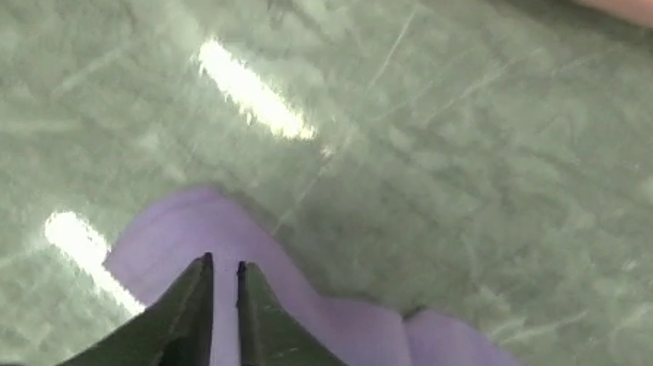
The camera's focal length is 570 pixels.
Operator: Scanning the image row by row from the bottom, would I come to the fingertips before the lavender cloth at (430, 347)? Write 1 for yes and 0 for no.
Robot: 0.
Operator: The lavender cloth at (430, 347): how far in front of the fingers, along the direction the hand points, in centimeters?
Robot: Close to 0.9 centimeters.
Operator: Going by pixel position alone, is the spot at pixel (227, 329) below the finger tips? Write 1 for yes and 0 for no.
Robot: 1.
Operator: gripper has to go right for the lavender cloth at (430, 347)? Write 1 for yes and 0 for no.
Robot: 1
